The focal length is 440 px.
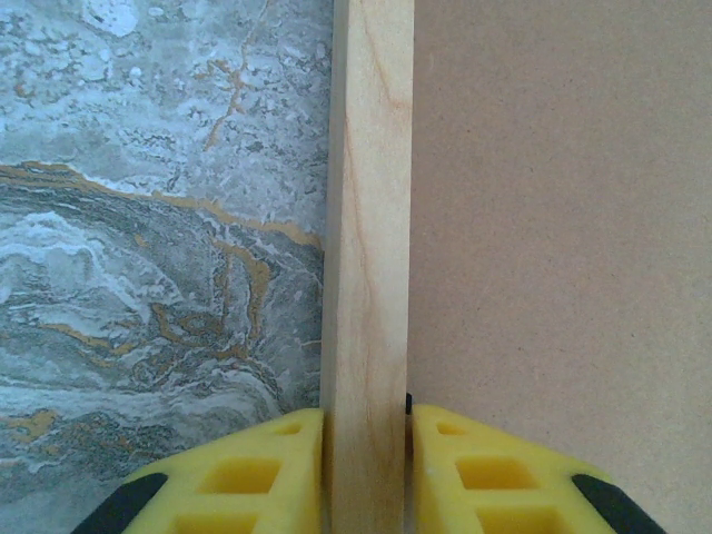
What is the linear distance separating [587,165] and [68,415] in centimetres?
13.9

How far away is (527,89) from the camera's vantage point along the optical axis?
0.389 ft

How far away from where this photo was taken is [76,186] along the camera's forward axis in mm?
86

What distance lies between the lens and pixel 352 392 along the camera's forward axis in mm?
86

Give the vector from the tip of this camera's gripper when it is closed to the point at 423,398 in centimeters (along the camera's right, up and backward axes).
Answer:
(1.4, 0.3, -1.3)

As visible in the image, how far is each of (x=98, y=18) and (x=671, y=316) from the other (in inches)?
6.46

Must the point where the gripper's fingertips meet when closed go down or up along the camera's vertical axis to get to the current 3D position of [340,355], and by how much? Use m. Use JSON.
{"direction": "up", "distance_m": 0.018}

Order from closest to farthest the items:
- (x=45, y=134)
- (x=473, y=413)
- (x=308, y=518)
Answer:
(x=308, y=518)
(x=45, y=134)
(x=473, y=413)

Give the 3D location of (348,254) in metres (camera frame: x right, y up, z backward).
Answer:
(-0.003, 0.003, -0.087)

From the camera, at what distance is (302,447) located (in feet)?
0.232

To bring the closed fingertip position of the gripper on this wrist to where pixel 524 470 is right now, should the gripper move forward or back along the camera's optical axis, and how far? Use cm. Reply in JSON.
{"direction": "back", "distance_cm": 2.8}

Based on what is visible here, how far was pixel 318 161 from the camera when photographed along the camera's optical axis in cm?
10.2

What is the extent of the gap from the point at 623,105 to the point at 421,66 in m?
0.064

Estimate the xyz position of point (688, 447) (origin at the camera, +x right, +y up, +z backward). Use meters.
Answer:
(0.095, -0.052, -0.126)

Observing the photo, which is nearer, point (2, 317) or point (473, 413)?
point (2, 317)

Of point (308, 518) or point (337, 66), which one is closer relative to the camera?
point (308, 518)

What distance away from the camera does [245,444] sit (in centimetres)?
7.2

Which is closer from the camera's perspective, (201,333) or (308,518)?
(308,518)

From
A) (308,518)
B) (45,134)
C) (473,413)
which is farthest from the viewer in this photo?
(473,413)

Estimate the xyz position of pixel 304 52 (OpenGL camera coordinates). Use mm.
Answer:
(-14, 51, -103)

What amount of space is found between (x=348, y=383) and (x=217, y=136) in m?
0.060

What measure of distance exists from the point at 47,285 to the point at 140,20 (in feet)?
0.192

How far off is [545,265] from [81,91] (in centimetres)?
11.6

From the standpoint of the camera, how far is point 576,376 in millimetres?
117

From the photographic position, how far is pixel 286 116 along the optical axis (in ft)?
0.330

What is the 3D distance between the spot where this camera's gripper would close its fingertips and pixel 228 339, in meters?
0.036

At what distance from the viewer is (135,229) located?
0.293 ft
